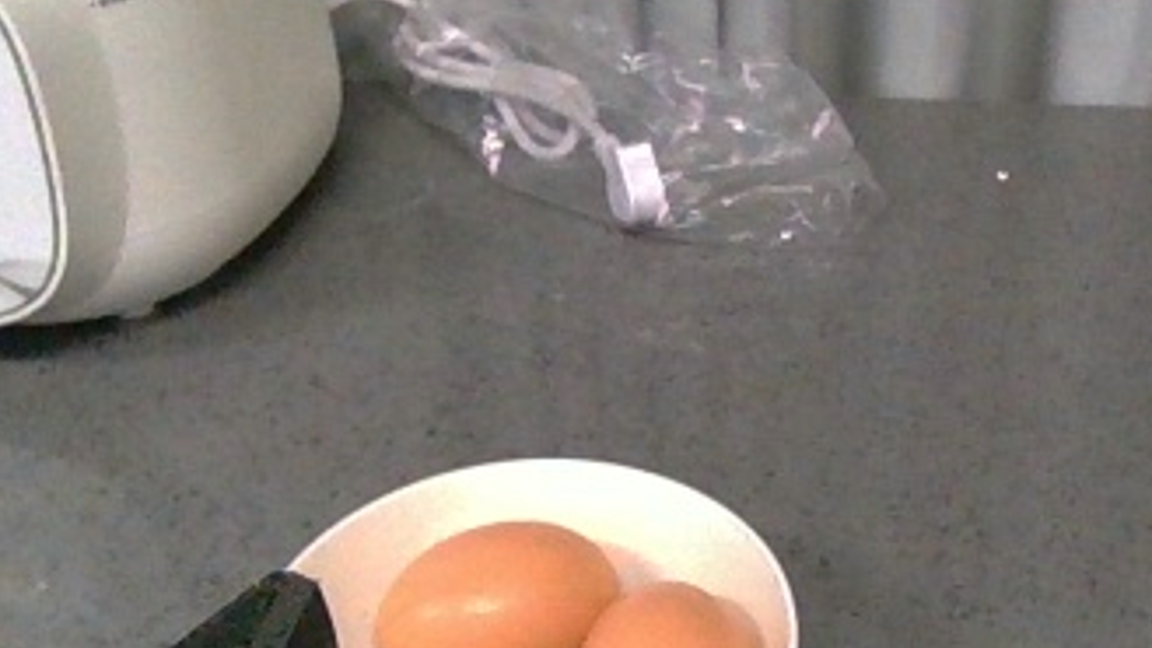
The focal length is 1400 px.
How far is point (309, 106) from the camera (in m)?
0.542
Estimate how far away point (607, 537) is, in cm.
35.5
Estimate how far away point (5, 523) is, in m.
0.406
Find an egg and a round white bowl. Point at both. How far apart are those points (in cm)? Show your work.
Egg: pixel (488, 614), depth: about 32.2 cm
Round white bowl: pixel (660, 527), depth: about 35.1 cm
Difference in the image plane: about 4.1 cm
Depth difference = 35.1 - 32.2 = 2.9 cm
Straight-line distance = sqrt(difference in the image plane^2 + depth difference^2) = sqrt(4.1^2 + 2.9^2) = 5.0 cm
